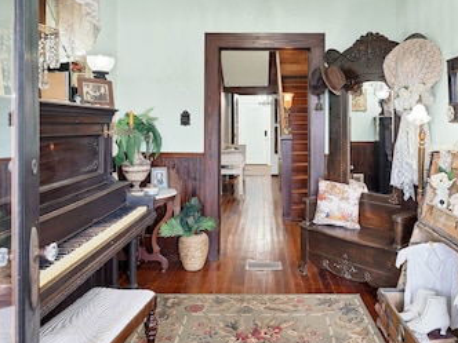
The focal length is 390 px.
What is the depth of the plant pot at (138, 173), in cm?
314.8
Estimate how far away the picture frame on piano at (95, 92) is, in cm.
304.7
